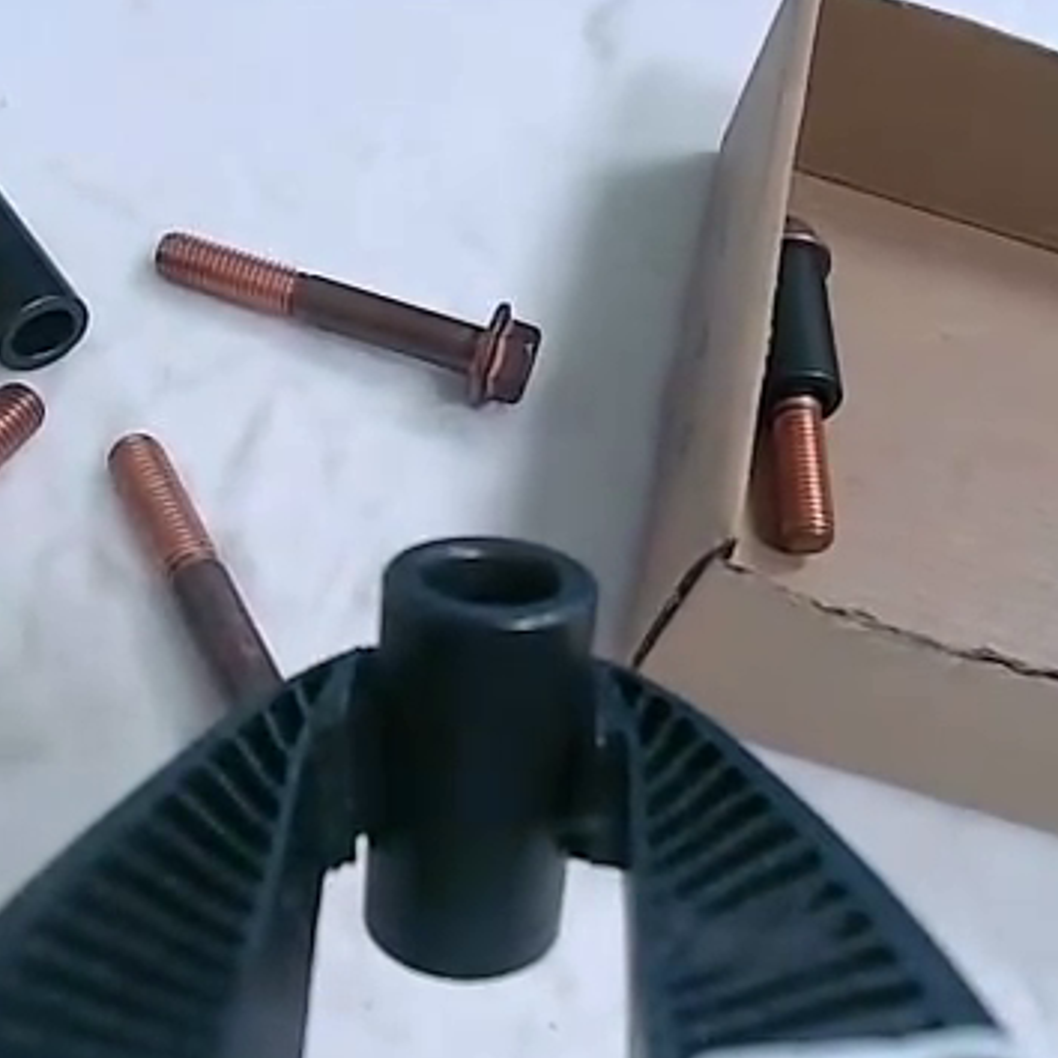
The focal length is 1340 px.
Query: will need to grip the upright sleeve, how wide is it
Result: The upright sleeve is roughly 19 millimeters across.
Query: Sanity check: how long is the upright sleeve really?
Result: Tip to tip, the upright sleeve measures about 42 millimeters.
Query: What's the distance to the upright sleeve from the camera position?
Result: The distance between the lens and the upright sleeve is 121 millimeters.
